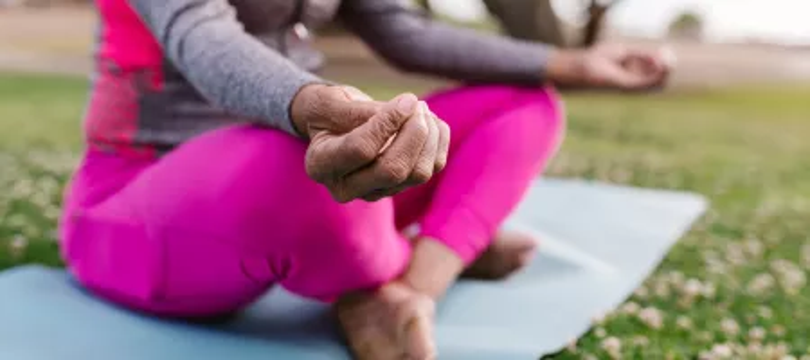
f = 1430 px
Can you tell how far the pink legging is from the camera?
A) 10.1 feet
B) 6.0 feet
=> B
